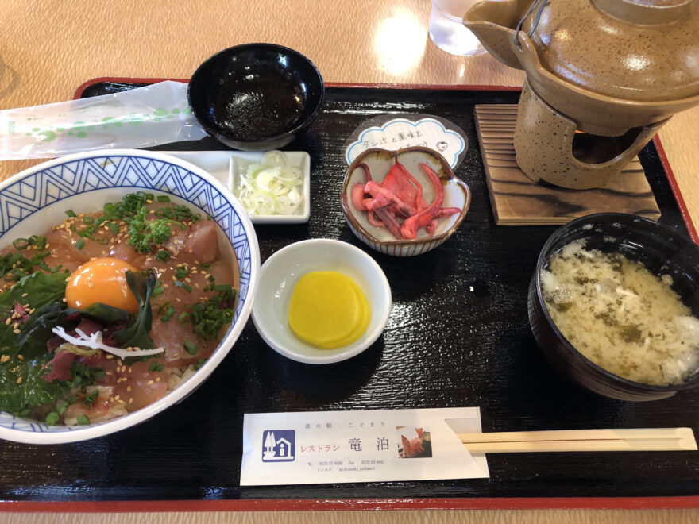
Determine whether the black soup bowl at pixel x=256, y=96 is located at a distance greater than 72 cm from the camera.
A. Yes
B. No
B.
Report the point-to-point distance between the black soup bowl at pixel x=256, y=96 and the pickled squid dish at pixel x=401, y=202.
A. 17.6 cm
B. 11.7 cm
B.
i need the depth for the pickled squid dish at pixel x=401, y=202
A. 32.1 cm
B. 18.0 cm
A.
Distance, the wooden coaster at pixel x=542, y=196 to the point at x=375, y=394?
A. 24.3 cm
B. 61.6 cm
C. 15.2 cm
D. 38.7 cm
C.
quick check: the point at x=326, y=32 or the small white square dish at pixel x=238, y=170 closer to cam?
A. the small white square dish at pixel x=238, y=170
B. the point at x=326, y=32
A.
